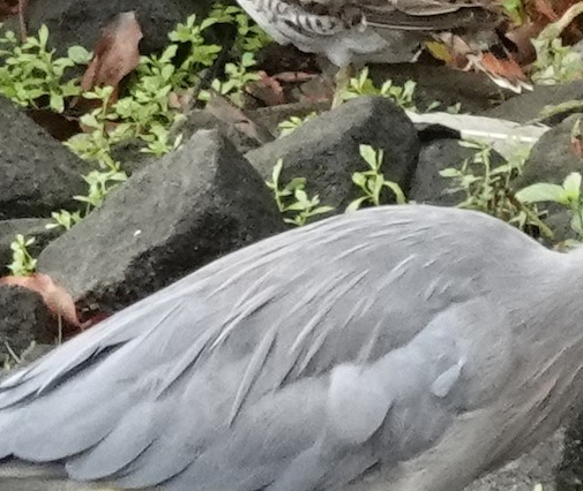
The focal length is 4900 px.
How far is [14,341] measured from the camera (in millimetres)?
13649

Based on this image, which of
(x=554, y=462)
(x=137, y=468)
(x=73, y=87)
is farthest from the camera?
(x=73, y=87)

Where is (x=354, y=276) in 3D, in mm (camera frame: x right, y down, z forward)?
(127, 61, 9767)

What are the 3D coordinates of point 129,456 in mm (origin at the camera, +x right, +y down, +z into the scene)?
(-316, 414, 9585)

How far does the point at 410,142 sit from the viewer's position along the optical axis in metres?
15.0

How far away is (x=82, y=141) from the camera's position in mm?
16406

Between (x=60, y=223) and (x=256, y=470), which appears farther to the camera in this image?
(x=60, y=223)

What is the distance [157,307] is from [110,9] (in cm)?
790

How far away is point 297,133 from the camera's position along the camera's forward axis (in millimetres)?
14827

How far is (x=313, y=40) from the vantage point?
16.9m

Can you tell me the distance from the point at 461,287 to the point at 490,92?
7347mm

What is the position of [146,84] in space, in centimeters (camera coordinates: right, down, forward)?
(-50, -56, 1701)

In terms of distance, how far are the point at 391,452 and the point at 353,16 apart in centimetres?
697

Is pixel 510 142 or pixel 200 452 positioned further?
pixel 510 142

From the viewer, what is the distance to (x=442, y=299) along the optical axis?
9.65 m

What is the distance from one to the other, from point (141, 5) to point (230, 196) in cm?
456

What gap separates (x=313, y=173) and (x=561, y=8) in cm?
284

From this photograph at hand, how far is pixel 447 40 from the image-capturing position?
16820 millimetres

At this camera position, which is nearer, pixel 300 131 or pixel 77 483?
pixel 77 483

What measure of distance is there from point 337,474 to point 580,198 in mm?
4045

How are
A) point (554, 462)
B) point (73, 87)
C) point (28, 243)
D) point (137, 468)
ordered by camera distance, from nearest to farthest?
point (137, 468) < point (554, 462) < point (28, 243) < point (73, 87)

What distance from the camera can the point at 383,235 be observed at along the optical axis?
989 centimetres

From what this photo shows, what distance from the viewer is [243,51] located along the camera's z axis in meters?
18.2
